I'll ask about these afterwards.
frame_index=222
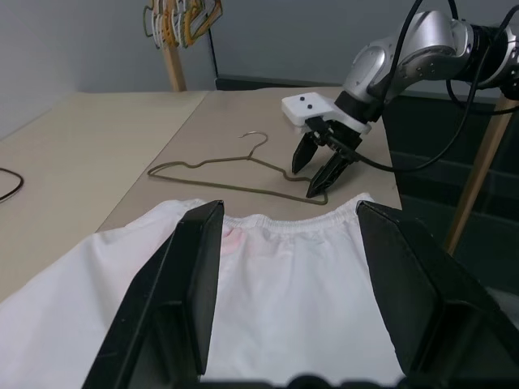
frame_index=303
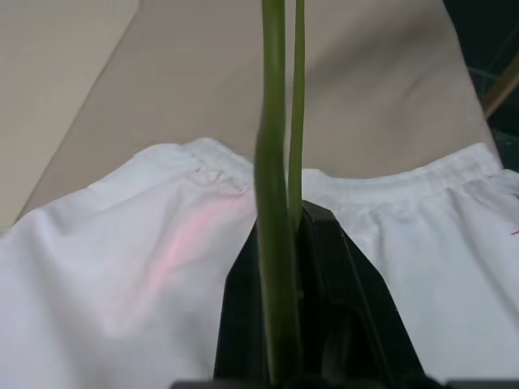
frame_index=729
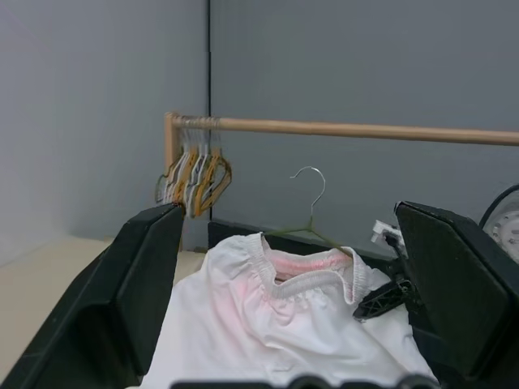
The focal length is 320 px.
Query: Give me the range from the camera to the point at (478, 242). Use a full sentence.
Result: From the lens, the point at (478, 242) is about 0.070 metres away.
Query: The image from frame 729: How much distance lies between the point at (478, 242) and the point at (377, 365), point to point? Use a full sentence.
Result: The point at (478, 242) and the point at (377, 365) are 0.344 metres apart.
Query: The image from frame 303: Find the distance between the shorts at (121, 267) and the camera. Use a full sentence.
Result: Looking through the camera, the shorts at (121, 267) is about 0.195 metres away.
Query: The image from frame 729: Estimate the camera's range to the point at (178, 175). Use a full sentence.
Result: The point at (178, 175) has a depth from the camera of 0.660 metres.
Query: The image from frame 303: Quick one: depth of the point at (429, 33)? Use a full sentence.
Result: The distance from the camera to the point at (429, 33) is 0.365 metres.
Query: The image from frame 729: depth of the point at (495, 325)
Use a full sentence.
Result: The depth of the point at (495, 325) is 0.063 metres.
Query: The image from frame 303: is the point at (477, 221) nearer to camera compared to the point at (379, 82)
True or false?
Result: true
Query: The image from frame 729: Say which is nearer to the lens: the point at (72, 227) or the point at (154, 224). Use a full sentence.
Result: In the depth comparison of the point at (72, 227) and the point at (154, 224), the closer one is the point at (154, 224).
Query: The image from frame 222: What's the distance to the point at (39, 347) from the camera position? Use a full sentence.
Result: Measured from the camera, the point at (39, 347) is 0.262 metres away.
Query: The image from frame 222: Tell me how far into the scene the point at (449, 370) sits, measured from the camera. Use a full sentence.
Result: The distance between the lens and the point at (449, 370) is 0.065 metres.
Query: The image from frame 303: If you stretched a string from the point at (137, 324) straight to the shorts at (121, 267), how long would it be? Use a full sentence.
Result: The Euclidean distance from the point at (137, 324) to the shorts at (121, 267) measures 0.036 metres.
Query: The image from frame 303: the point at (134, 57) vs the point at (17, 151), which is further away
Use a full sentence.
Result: Out of the point at (134, 57) and the point at (17, 151), the one further from the camera is the point at (134, 57).
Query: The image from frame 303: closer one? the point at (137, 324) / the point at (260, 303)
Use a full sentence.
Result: Of the point at (137, 324) and the point at (260, 303), nearest the camera position is the point at (260, 303).
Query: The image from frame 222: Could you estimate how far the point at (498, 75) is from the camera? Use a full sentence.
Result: The point at (498, 75) lies at roughly 0.339 metres from the camera.
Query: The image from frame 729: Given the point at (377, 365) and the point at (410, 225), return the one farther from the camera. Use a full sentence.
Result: Depth comparison of the point at (377, 365) and the point at (410, 225): the farther is the point at (377, 365).
